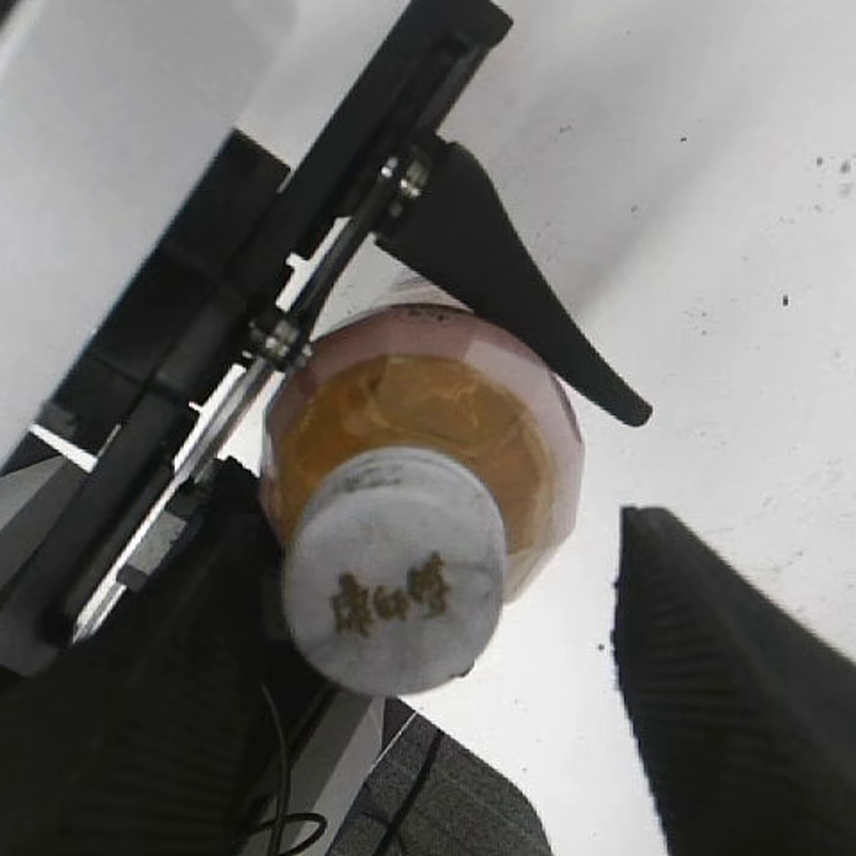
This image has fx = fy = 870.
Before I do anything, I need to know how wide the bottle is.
I'd say 59 millimetres.
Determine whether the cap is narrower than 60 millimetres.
Yes
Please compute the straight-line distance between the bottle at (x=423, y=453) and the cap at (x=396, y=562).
Just about 20 millimetres.
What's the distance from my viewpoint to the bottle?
130 millimetres or so.
